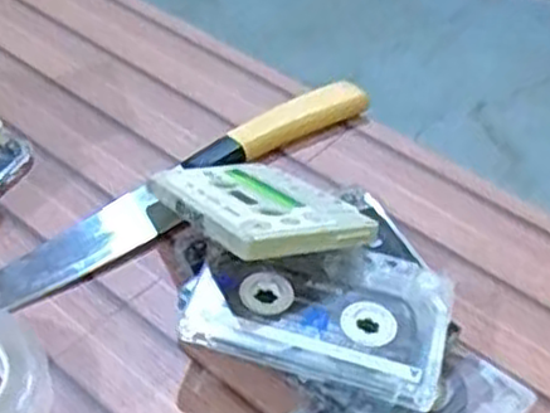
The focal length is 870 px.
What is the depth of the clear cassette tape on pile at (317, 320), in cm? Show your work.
Edges: (188, 283), (445, 355)
Physical span ≈ 10.7 cm
Span in the image = √((445 - 188)² + (355 - 283)²) = 267 px
Distance from the camera = focal length · physical span / span in the image = 870 · 10.7 / 267 = 34.9 cm
